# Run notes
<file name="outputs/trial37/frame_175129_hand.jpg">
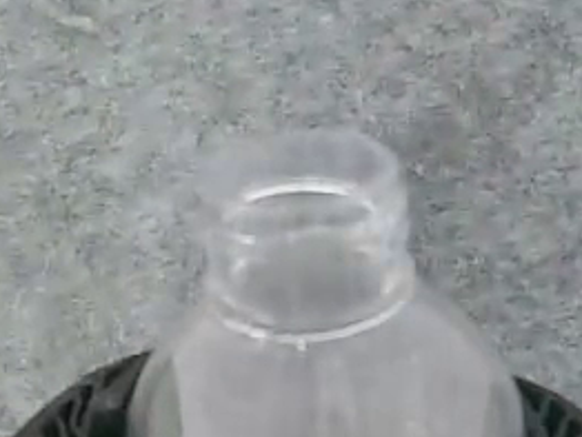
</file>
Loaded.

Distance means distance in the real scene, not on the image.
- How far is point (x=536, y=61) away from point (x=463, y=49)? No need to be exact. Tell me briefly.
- 2 cm
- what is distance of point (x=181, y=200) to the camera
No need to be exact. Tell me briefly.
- It's roughly 29 cm from the lens.
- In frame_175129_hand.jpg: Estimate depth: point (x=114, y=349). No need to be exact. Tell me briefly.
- Close to 27 cm.
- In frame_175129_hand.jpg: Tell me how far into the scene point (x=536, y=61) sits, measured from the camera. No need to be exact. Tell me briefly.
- Estimated at 30 cm.
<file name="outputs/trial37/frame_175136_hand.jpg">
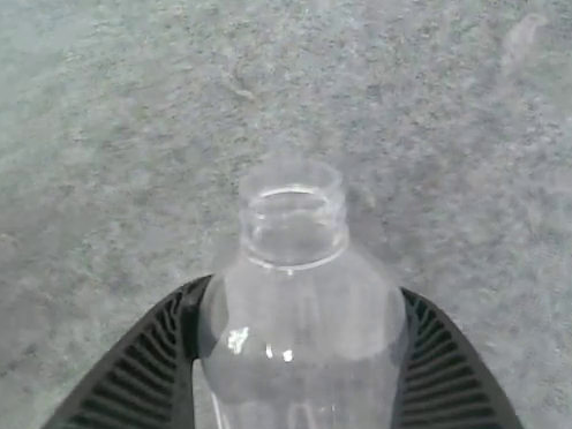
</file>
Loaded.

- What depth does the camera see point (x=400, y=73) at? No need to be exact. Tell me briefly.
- It's about 32 cm away.
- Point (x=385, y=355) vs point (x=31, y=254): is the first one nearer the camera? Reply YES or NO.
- YES
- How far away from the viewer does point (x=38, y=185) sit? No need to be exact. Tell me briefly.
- Its depth is about 30 cm.
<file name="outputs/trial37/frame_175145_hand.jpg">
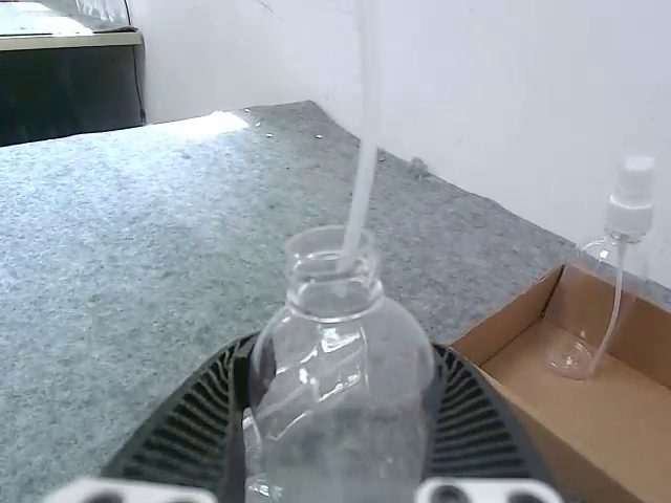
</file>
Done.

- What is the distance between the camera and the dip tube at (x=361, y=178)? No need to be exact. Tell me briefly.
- I'd estimate 53 cm.
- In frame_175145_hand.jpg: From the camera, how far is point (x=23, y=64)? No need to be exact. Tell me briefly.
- Its depth is about 107 cm.
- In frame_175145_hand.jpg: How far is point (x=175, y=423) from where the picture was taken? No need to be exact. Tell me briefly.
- I'd estimate 9 cm.
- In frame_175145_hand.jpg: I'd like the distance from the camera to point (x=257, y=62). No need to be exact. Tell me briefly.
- It's about 78 cm away.
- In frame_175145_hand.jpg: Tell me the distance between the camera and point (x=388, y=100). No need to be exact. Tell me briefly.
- About 59 cm from the camera.
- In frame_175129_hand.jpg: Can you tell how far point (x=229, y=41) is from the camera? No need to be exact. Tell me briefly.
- Looks like 31 cm.
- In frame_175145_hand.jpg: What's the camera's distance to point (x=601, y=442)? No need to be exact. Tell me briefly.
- Estimated at 27 cm.
